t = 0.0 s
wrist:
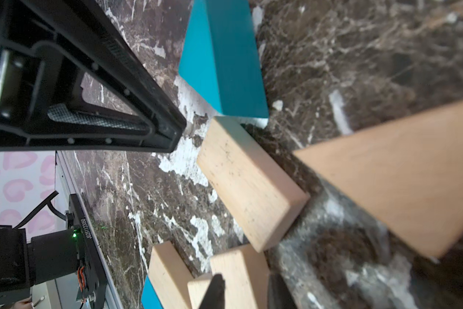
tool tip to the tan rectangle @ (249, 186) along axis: 2.7 centimeters.
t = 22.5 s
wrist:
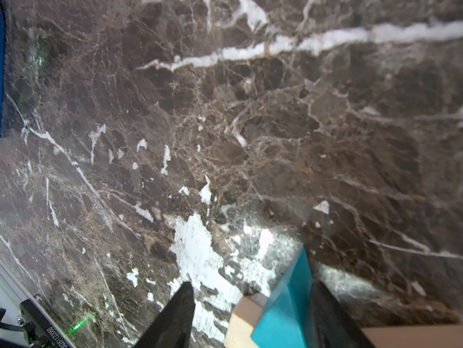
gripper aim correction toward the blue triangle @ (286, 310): 1.5 centimeters right, then 0.1 centimeters down.
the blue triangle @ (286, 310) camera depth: 8.9 centimeters.
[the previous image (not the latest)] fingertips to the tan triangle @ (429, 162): 7.5 centimeters.
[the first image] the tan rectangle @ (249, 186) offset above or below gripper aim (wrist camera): 2.6 centimeters up.
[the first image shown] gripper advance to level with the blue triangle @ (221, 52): 4.6 centimeters.
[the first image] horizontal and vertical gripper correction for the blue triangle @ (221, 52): 1.0 centimeters left, then 7.5 centimeters up.
